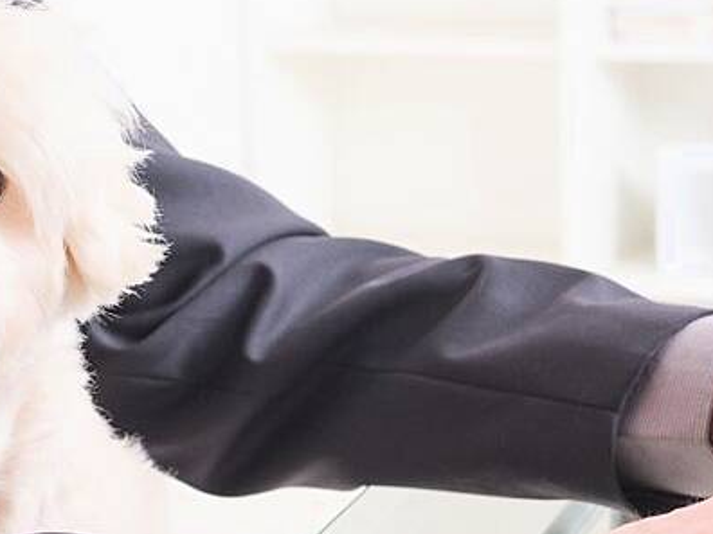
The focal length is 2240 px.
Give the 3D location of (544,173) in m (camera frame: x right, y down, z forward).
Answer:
(0.29, -0.14, 3.51)

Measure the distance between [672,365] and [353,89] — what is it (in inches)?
95.2

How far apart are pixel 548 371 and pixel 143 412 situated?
260 mm

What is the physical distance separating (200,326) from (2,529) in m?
0.34

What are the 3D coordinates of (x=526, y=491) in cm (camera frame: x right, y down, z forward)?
(9, 12, 123)

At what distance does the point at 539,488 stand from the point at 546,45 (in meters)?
2.08

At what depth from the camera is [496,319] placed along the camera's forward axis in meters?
1.26

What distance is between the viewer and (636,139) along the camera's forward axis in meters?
3.41

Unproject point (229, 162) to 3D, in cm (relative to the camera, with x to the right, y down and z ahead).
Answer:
(-19, -16, 344)

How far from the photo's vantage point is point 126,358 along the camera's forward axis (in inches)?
52.4

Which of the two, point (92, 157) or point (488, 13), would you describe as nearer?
point (92, 157)

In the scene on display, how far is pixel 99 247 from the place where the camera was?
1004 mm

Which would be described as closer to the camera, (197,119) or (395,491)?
(395,491)

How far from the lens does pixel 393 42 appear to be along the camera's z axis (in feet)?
10.9

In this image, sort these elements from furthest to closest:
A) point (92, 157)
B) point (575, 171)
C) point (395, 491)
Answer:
point (575, 171) → point (395, 491) → point (92, 157)

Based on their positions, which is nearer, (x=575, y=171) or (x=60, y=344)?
(x=60, y=344)

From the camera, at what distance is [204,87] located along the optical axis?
10.9 ft

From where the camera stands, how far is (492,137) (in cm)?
353

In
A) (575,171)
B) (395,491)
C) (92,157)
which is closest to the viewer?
(92,157)

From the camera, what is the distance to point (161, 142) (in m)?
1.44

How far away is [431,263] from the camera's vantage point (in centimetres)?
130

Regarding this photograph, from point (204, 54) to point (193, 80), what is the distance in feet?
0.17

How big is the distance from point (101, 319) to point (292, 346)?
13cm
